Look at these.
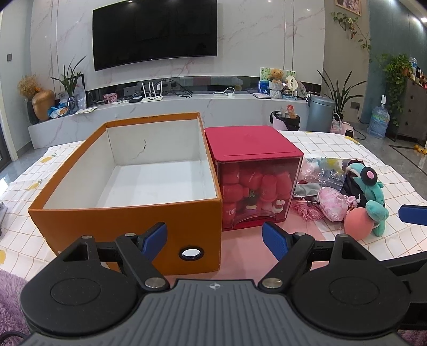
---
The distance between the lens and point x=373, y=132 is 1.9 metres.
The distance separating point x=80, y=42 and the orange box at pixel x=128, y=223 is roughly 2.2 metres.
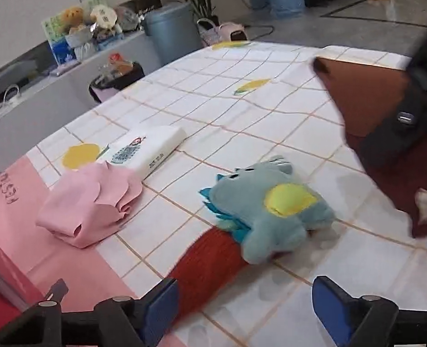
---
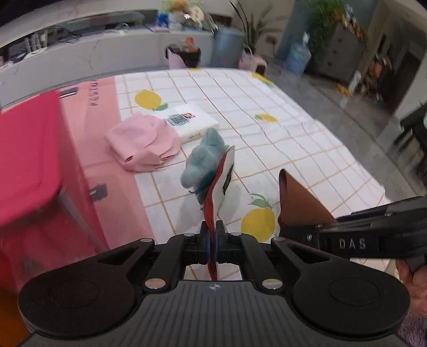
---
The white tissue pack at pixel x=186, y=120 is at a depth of 0.3 metres.
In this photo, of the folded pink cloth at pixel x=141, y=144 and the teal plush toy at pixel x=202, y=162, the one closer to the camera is the teal plush toy.
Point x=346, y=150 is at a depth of 0.3 metres.
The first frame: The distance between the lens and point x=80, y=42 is 1.3 metres.
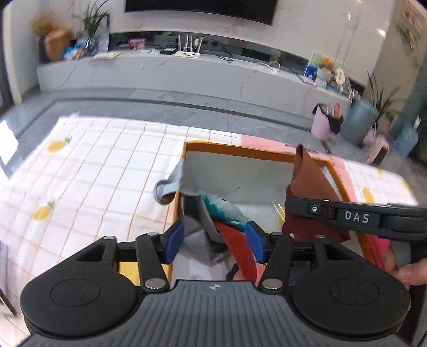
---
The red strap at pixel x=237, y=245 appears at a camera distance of 0.2 metres.
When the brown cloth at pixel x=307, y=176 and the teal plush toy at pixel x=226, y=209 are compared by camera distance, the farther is the teal plush toy.
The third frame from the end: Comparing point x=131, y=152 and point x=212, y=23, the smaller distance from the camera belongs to point x=131, y=152.
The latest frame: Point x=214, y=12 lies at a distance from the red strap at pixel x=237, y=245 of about 1.6 metres.
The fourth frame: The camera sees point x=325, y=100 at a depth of 1.4 metres.
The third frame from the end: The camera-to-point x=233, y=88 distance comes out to 0.4 metres.
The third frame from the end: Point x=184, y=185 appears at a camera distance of 0.3 metres.
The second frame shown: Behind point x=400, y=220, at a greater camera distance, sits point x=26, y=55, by 1.3 metres.
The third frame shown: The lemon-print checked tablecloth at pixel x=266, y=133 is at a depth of 0.3 metres.
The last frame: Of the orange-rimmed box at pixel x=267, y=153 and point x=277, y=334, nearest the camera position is point x=277, y=334.
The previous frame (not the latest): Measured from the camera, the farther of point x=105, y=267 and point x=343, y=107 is point x=343, y=107.
